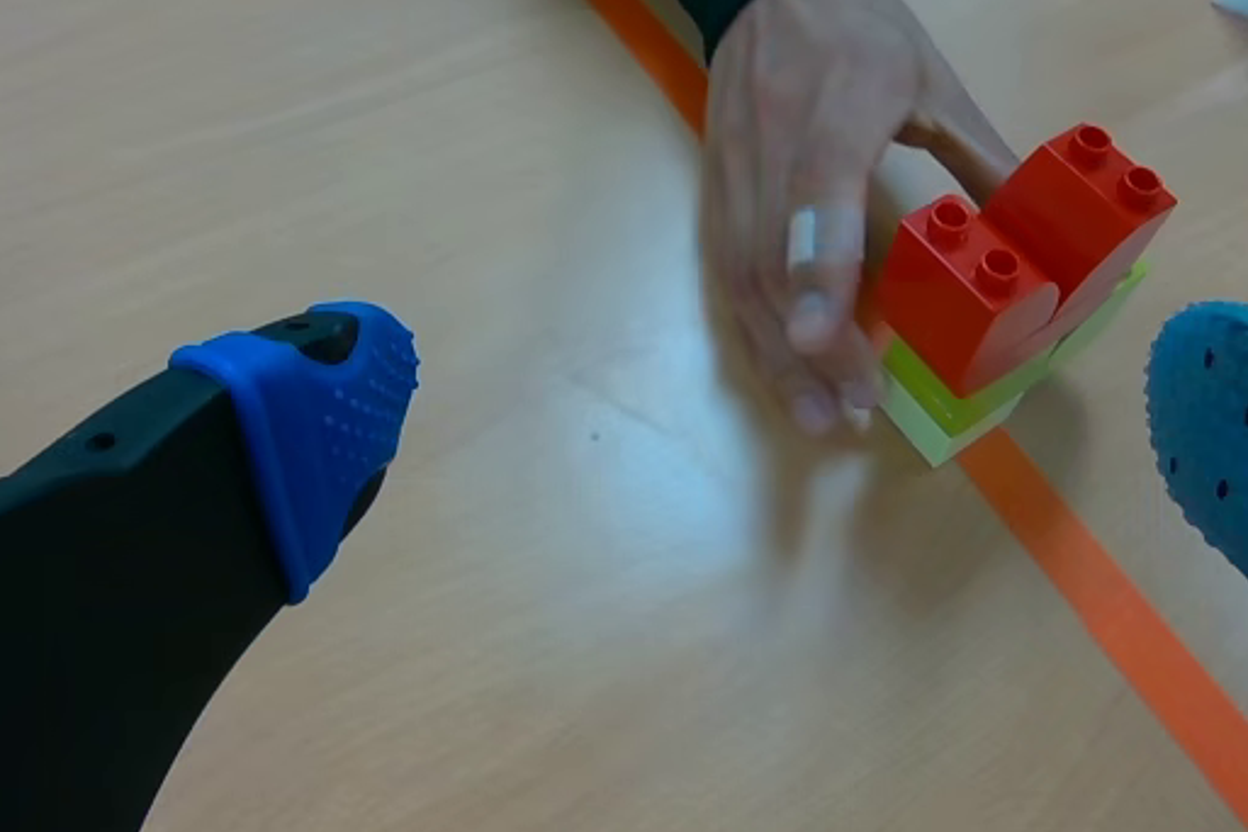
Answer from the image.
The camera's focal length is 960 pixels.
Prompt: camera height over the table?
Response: 26.1cm.

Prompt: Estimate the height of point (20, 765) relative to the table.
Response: 19.1cm.

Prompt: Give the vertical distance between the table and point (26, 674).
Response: 19.3cm.

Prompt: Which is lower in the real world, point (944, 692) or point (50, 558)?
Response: Point (944, 692).

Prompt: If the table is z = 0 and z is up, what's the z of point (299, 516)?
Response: 17.0cm.

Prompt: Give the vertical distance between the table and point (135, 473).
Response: 19.2cm.

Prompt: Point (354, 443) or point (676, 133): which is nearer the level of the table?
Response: Point (676, 133).

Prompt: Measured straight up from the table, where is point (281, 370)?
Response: 18.2cm.

